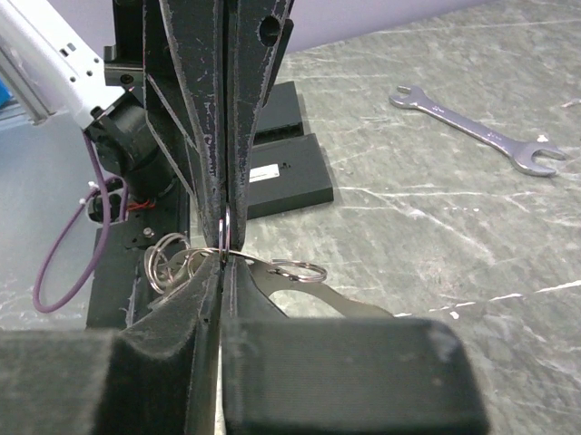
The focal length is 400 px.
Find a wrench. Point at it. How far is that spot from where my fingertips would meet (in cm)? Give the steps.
Where the fingertips would meet: at (226, 265), depth: about 14.9 cm
Wrench: at (519, 151), depth: about 44.5 cm
Ahead = object depth - fingertip depth = 44.5 - 14.9 = 29.6 cm
Right of the fingertips: about 32.2 cm
Down from the fingertips: about -9.2 cm
Total distance = sqrt(ahead^2 + right^2 + down^2) = sqrt(29.6^2 + 32.2^2 + (-9.2)^2) = 44.7 cm
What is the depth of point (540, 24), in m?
0.58
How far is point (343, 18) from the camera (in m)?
0.67
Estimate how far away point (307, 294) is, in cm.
40.3
